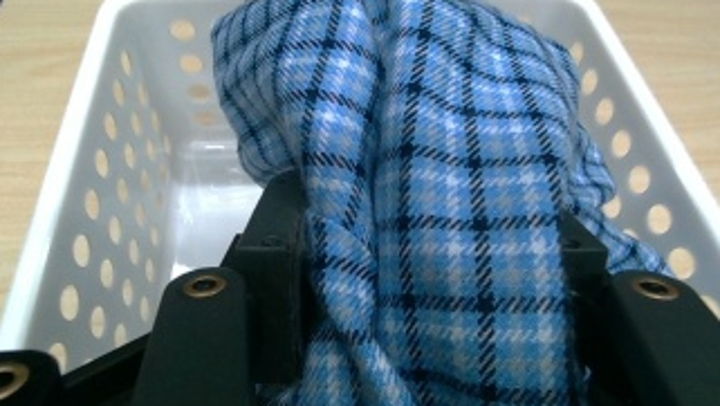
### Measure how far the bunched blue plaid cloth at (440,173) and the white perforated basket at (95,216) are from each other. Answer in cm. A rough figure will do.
11cm

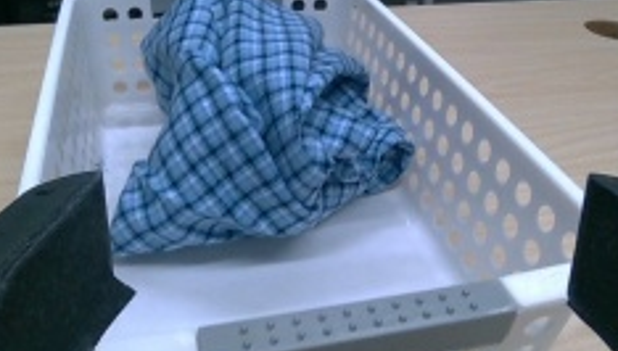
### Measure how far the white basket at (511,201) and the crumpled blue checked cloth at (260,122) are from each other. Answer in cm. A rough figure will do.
10cm

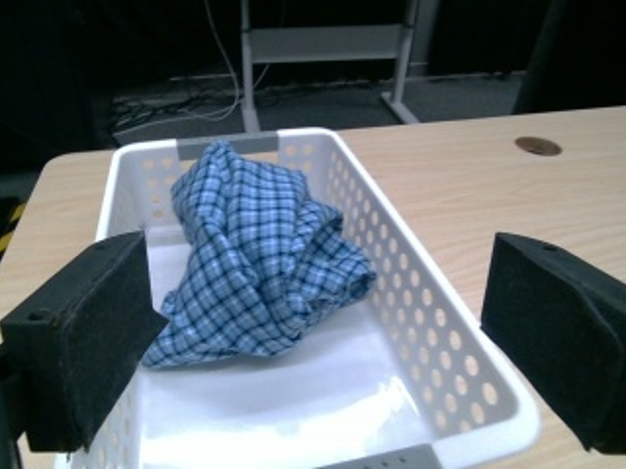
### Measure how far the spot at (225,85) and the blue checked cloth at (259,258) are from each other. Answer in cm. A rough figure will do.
214cm

